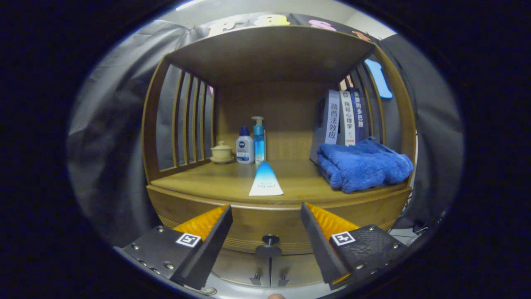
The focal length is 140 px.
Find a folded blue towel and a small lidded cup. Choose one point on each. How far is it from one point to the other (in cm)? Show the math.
Folded blue towel: pixel (364, 165), depth ≈ 16.7 cm
Small lidded cup: pixel (222, 152), depth ≈ 45.6 cm
Offset in the image plane ≈ 31.0 cm
Depth offset = 45.6 - 16.7 = 28.9 cm
Distance = √(offset in the image plane² + depth offset²) = √(31.0² + 28.9²) = 42.4 cm
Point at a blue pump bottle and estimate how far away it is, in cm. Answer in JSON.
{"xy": [258, 139], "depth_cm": 46.3}
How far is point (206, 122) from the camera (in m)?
0.510
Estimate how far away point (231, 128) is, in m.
0.547
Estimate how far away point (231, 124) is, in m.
0.544
